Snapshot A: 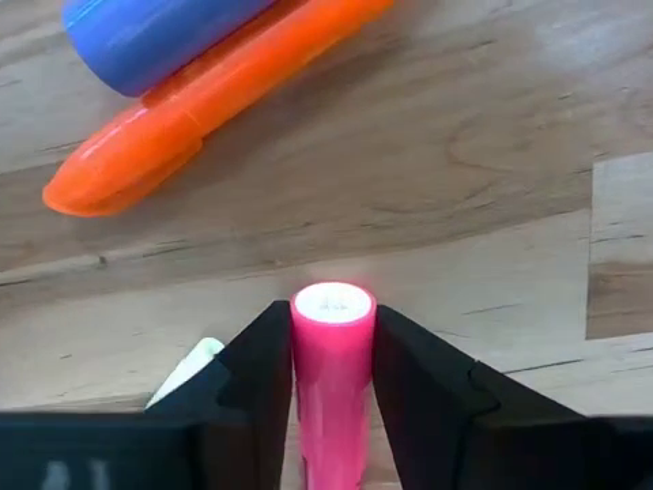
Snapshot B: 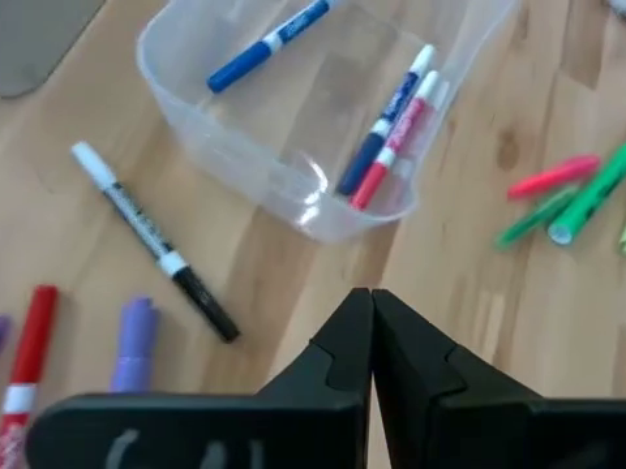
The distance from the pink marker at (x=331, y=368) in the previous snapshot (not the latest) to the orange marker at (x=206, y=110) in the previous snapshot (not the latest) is 5.6 centimeters.
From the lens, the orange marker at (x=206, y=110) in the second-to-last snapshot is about 7.7 centimeters away.
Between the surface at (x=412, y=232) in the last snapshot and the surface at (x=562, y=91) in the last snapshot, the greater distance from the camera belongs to the surface at (x=562, y=91) in the last snapshot.
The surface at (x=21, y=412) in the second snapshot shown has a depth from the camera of 19.8 centimeters.
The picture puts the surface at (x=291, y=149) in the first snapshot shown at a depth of 8.7 centimeters.
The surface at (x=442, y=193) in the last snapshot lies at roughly 28.7 centimeters from the camera.
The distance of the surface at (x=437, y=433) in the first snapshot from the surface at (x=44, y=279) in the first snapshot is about 9.4 centimeters.
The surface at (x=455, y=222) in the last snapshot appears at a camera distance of 28.3 centimeters.
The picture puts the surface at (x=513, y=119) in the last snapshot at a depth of 31.8 centimeters.
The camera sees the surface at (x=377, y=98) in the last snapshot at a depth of 29.5 centimeters.
